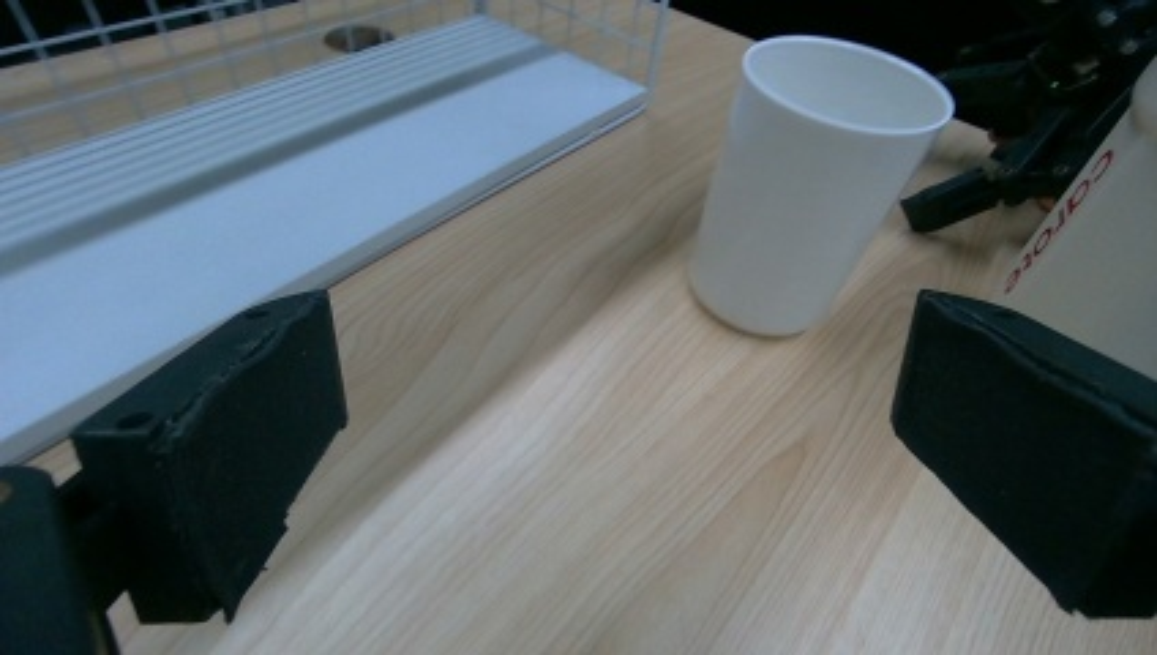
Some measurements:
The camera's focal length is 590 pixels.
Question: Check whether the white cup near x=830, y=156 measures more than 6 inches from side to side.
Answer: no

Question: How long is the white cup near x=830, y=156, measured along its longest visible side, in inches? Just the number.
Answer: 4.6

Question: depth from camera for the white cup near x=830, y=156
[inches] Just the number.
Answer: 7.6

